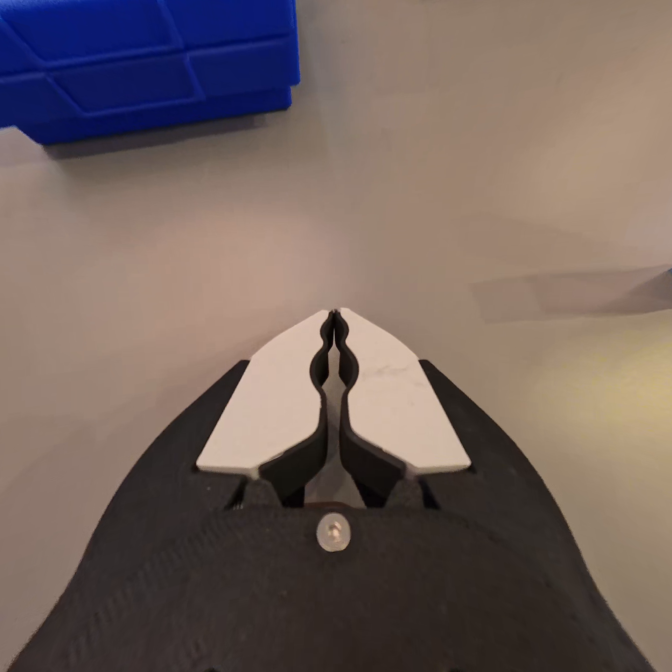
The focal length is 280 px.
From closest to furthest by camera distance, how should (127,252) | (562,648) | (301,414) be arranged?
(562,648) → (301,414) → (127,252)

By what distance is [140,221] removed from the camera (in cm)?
18.6

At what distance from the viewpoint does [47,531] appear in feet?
0.441

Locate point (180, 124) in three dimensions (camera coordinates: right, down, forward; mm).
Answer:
(-116, -157, 210)

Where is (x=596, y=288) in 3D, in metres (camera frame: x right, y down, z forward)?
(0.154, -0.028, 0.167)

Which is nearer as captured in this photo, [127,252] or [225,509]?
[225,509]

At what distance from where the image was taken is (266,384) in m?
0.085

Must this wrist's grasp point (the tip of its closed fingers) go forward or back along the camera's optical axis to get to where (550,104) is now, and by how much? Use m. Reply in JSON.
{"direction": "forward", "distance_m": 0.067}

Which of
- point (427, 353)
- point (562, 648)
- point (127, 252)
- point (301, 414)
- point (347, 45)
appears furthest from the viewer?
point (347, 45)

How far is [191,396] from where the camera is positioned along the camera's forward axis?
0.152m

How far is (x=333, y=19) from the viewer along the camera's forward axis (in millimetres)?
244

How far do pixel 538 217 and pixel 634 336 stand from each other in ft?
0.290

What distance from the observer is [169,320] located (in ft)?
0.542

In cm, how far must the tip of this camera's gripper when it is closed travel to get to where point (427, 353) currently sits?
5.7

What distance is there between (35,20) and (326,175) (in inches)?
6.14

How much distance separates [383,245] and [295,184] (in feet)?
0.248

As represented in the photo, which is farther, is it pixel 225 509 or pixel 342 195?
pixel 342 195

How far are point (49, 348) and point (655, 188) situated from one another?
0.391 m

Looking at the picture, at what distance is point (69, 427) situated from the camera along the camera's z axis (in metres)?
0.148

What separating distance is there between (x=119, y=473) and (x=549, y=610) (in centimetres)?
17.5

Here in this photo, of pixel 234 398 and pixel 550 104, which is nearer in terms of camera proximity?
pixel 234 398

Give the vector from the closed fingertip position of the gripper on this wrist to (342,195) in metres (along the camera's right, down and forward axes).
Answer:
(0.004, -0.084, 0.047)

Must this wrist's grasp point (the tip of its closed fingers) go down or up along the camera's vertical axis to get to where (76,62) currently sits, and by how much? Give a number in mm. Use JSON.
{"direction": "up", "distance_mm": 137}

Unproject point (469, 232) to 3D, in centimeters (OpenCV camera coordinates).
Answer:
(8.5, -6.6, 18.0)

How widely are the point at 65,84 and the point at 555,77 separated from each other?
33.4 cm

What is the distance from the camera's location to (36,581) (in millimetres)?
129

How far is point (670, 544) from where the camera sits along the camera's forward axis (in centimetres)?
12.9
